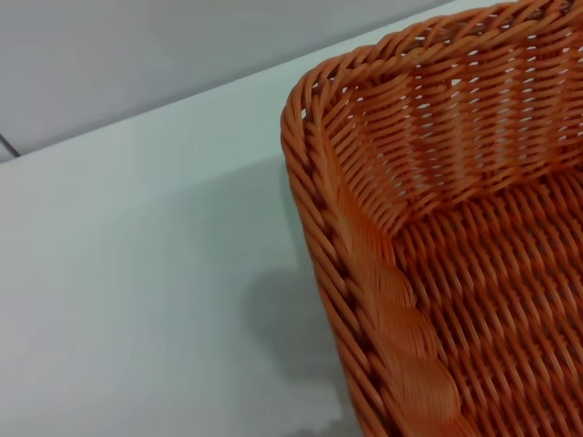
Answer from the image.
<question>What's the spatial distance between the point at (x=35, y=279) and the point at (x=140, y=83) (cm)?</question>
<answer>Roughly 13.6 centimetres in a straight line.</answer>
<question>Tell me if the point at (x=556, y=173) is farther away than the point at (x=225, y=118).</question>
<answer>no</answer>
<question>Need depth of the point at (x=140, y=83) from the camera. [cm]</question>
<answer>About 35.3 centimetres.</answer>
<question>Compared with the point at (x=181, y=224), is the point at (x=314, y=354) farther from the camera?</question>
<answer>no</answer>
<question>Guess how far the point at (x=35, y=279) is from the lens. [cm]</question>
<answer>31.4 centimetres.</answer>
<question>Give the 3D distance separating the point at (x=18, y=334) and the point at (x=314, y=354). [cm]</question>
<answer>Looks like 15.9 centimetres.</answer>
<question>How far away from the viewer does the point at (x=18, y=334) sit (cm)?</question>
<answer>About 29.8 centimetres.</answer>
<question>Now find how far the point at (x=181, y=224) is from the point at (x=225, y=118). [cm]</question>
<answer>About 7.8 centimetres, straight-line.</answer>
